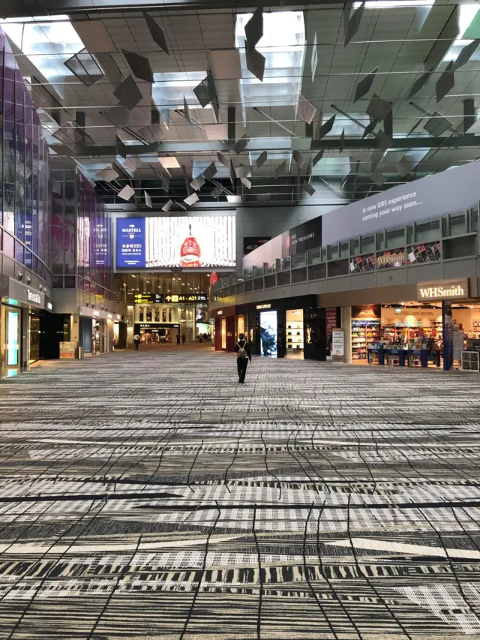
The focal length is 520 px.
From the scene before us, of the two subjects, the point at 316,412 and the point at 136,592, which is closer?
the point at 136,592

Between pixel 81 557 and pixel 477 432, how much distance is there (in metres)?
5.22

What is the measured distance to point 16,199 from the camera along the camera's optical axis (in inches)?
672

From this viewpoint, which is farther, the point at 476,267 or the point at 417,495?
the point at 476,267

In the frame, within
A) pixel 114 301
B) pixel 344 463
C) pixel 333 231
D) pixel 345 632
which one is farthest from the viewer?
pixel 114 301

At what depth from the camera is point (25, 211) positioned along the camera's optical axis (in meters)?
18.5

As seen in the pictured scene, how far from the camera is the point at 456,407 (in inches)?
343

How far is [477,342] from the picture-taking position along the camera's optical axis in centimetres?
1739

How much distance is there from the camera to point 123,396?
1055cm

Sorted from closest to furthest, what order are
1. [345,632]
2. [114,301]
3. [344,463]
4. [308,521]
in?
1. [345,632]
2. [308,521]
3. [344,463]
4. [114,301]

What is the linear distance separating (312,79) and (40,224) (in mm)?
12713

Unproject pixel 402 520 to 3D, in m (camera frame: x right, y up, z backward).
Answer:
(1.06, -1.31, -3.41)

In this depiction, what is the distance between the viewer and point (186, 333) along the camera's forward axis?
73.6 m

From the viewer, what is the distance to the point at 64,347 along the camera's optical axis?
28.1 meters

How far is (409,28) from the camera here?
17062mm

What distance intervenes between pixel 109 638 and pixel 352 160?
3271 centimetres

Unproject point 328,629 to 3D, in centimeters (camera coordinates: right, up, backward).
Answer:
(37, -128, -216)

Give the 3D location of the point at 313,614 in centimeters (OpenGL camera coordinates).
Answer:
(32, -128, -227)

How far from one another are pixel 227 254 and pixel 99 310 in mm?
12008

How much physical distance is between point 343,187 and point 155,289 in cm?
2702

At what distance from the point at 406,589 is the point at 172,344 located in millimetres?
64705

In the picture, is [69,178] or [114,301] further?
[114,301]

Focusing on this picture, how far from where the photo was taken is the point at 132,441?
19.7ft
